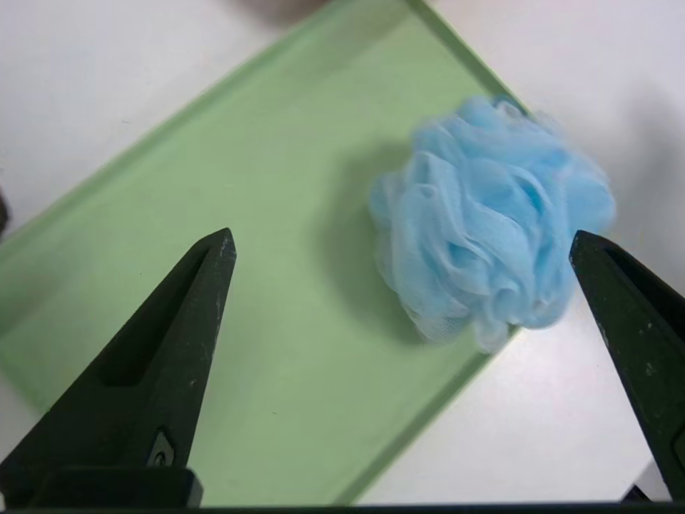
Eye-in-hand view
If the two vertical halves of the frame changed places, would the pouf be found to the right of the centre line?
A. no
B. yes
A
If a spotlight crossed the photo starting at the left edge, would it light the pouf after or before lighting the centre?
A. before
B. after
B
